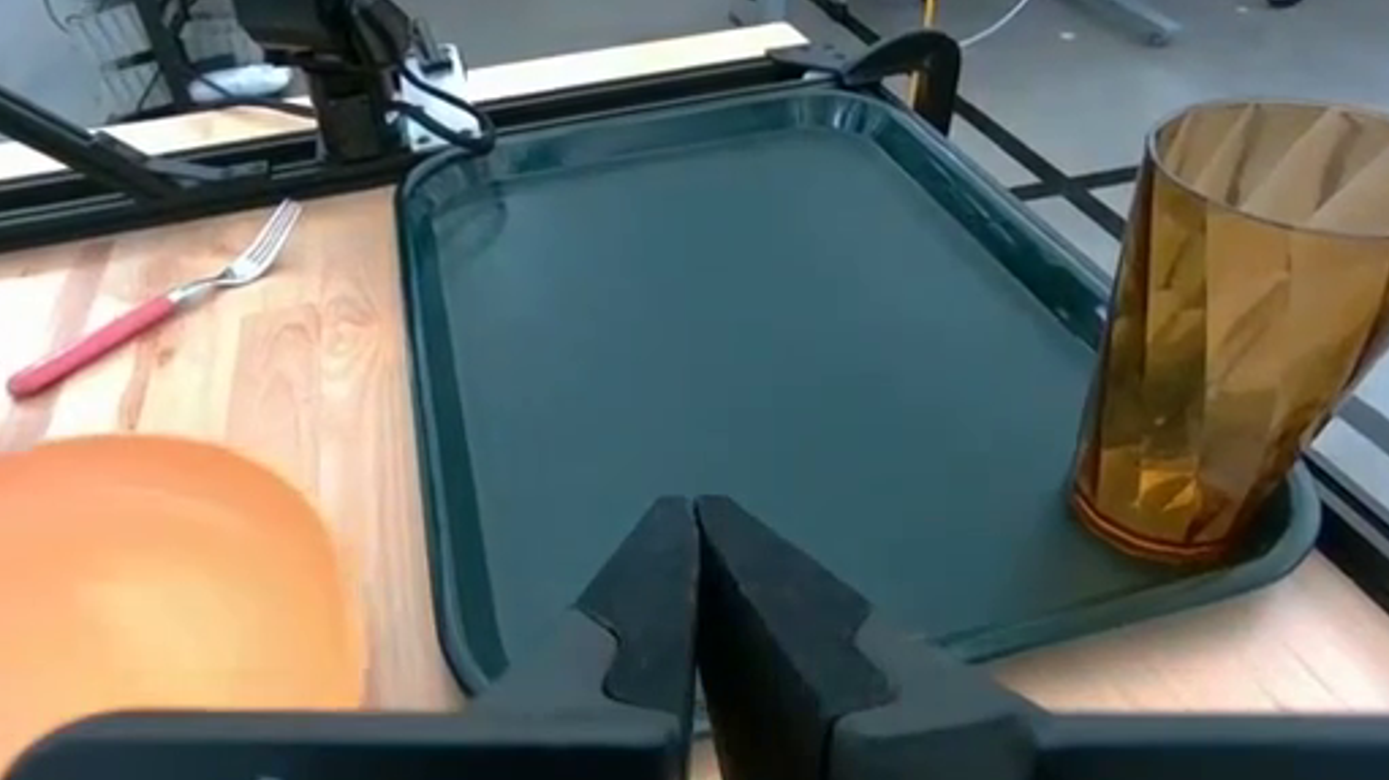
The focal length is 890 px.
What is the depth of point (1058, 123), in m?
2.248
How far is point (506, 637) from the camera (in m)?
0.332
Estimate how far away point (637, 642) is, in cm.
6.8
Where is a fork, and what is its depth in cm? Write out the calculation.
Location: (159, 313)
Edges: (23, 399), (295, 224)
Apparent size = √((295 − 23)² + (399 − 224)²) = 323 px
True size ≈ 18.6 cm
Distance from the camera = focal length × true size ÷ apparent size = 890 × 18.6 ÷ 323 = 51.3 cm
